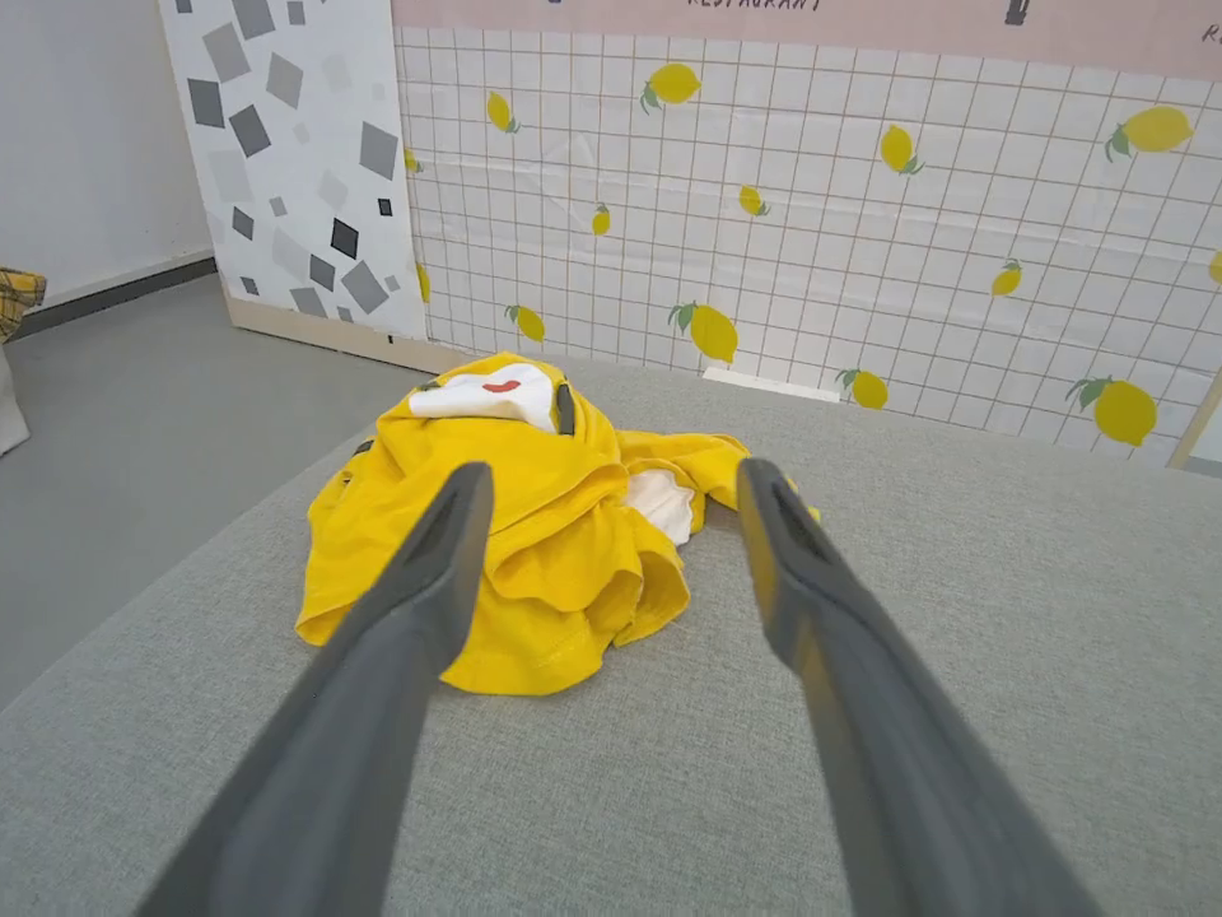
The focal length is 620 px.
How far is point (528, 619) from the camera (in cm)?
25.1
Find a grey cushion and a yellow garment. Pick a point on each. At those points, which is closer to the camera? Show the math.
Grey cushion: pixel (1151, 615), depth ≈ 28.8 cm
Yellow garment: pixel (586, 590), depth ≈ 25.4 cm
Comparison: 25.4 < 28.8
Answer: yellow garment
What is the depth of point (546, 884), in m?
0.201
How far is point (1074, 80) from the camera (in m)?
0.694
